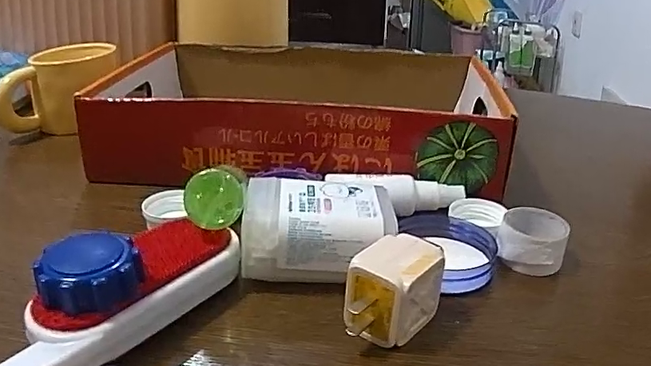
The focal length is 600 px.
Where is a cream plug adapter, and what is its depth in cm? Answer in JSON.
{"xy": [392, 288], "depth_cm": 26.6}
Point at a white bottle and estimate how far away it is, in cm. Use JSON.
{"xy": [316, 236], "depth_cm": 30.8}
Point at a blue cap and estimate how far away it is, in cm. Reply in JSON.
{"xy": [89, 272], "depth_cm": 24.8}
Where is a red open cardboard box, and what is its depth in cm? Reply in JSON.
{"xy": [296, 144], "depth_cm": 41.1}
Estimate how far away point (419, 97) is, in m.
0.608
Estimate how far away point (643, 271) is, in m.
0.353
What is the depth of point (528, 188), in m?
0.463
